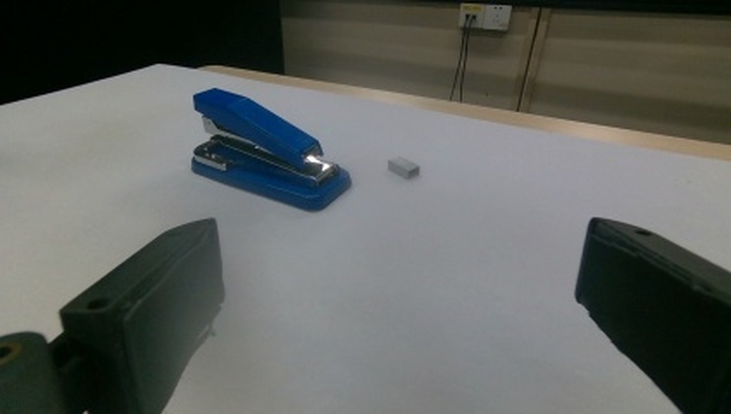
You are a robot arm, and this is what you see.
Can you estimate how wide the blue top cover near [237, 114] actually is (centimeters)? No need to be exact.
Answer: About 3 cm.
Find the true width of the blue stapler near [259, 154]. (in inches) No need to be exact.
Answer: That'd be about 2 in.
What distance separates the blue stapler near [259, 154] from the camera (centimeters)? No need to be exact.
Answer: Close to 28 cm.
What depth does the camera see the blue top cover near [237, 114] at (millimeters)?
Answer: Roughly 274 mm.
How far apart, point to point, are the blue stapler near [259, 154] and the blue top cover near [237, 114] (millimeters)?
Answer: 33 mm or so.
